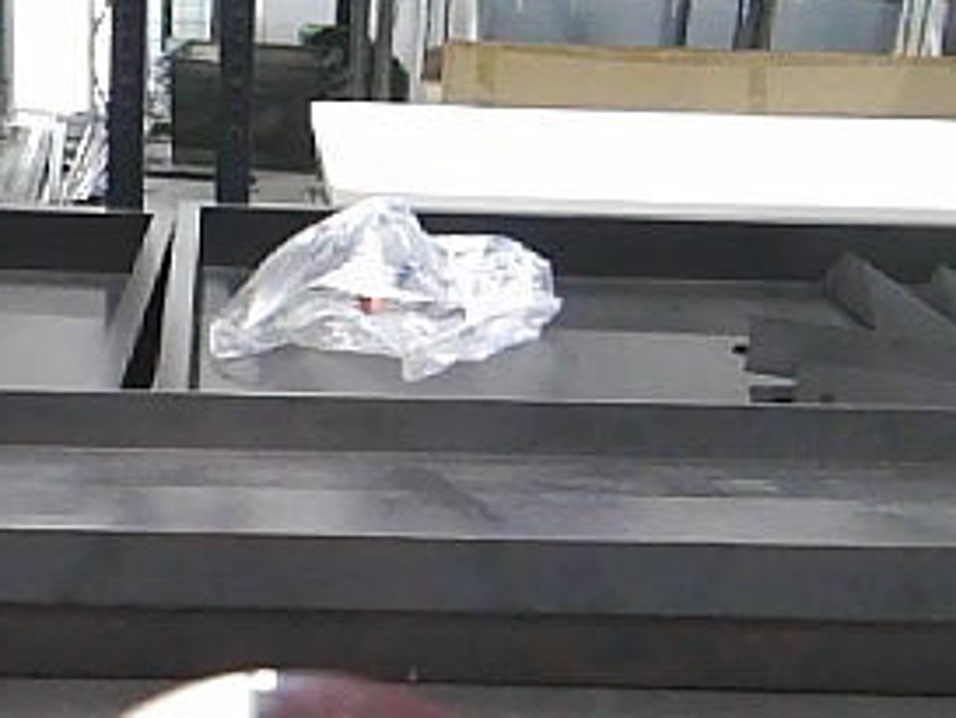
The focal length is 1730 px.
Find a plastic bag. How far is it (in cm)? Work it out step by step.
Pixel: (369, 281)
Edge pixels: (252, 273), (555, 308)
Apparent size = √((555 - 252)² + (308 - 273)²) = 305 px
True size ≈ 26.9 cm
Depth = focal length × true size / apparent size = 1730 × 26.9 / 305 = 152.6 cm
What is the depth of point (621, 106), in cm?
331.9
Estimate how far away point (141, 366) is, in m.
1.394
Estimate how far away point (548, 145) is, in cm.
214.7
